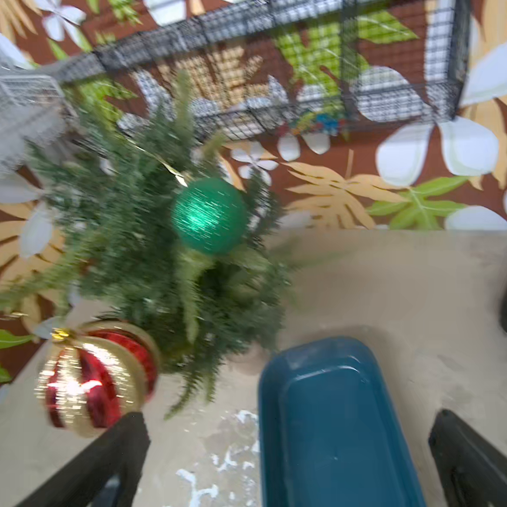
Prompt: Where's the green ball relative to the claw, left or right? Tell me briefly.
Response: Should be left.

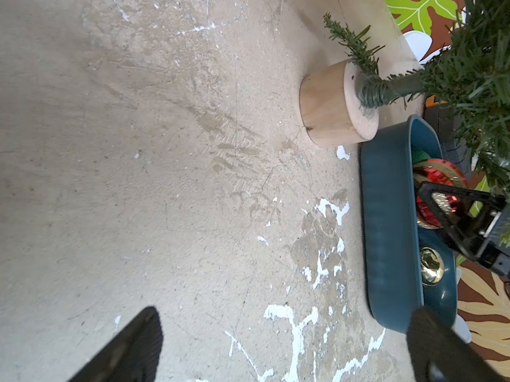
Prompt: Where's the tan pot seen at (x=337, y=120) relative to the claw, left or right? Tell me briefly.
Response: Should be right.

